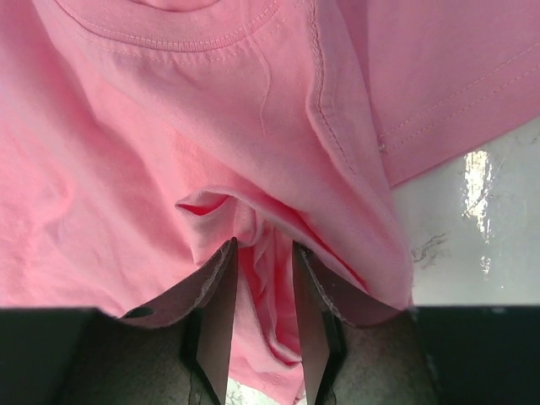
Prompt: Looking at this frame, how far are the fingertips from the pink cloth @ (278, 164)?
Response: 4.2 centimeters

